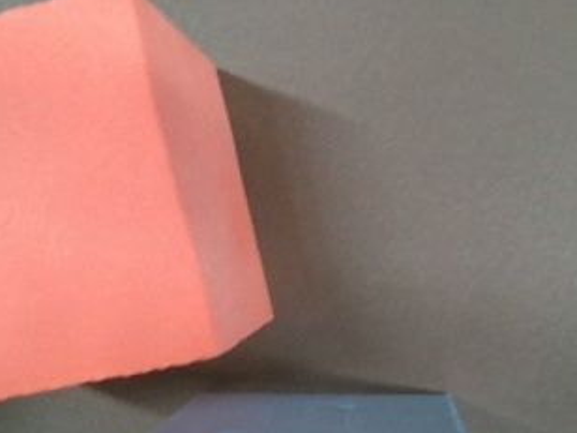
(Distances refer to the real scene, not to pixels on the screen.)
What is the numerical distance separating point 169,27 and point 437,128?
66 mm

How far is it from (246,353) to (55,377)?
6.3cm

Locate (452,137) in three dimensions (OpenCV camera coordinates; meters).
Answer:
(0.039, -0.018, 0.173)

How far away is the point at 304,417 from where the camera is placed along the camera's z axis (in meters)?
0.150

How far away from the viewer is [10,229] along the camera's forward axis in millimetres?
124

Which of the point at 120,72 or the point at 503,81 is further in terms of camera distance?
the point at 503,81

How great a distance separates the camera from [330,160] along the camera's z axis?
6.98 inches

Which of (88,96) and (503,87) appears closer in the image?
(88,96)

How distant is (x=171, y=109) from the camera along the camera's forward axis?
0.130 m

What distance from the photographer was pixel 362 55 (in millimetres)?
177

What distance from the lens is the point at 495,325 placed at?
6.69 inches

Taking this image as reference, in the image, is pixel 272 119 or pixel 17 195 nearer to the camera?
pixel 17 195

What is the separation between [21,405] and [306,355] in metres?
0.074

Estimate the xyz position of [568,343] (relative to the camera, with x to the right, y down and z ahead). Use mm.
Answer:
(67, 30, 167)

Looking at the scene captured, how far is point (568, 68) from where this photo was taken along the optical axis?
0.559 ft

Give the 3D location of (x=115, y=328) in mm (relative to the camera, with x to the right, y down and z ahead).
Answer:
(-28, 19, 121)

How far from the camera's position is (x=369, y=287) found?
17.5 cm

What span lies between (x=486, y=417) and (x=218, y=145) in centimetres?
9.0

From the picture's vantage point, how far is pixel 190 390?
18.0cm

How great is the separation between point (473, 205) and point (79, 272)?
93mm

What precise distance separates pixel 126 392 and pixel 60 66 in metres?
0.090
